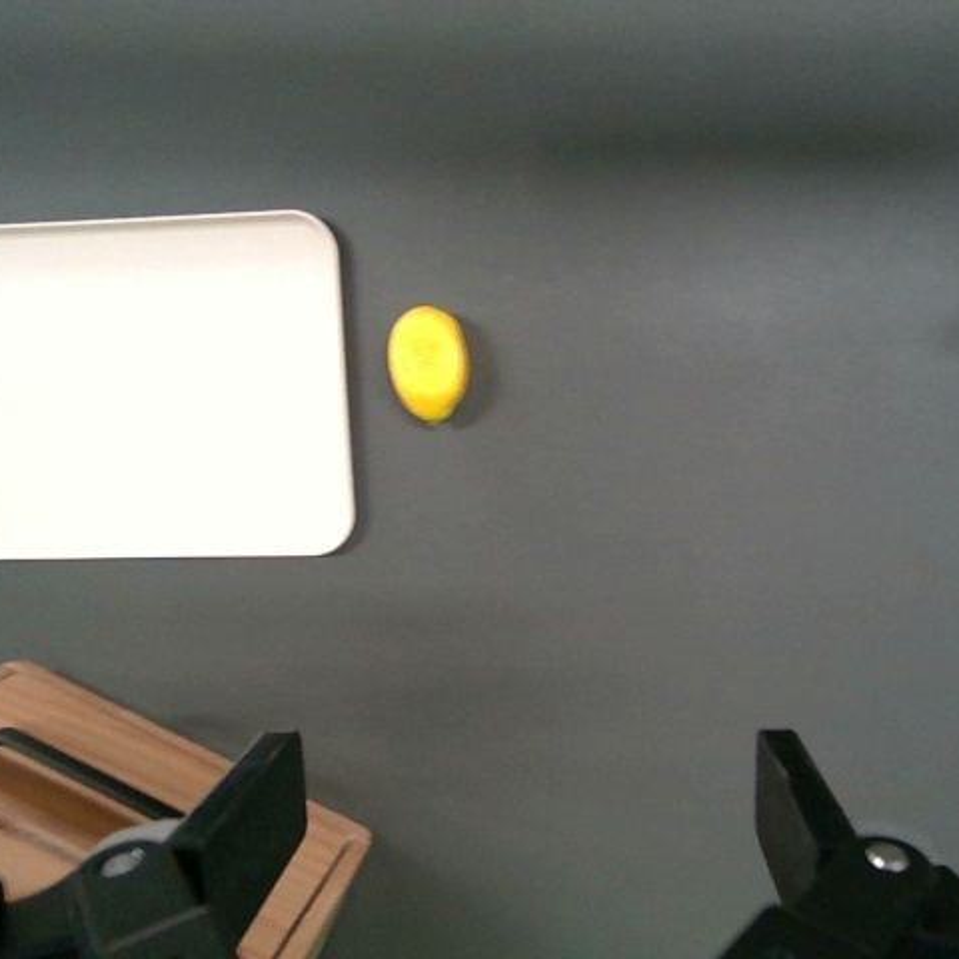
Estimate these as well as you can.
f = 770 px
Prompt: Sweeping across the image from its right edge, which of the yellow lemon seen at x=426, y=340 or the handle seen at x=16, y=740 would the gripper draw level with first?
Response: the yellow lemon

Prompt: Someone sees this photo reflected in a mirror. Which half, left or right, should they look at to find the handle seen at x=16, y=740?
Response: right

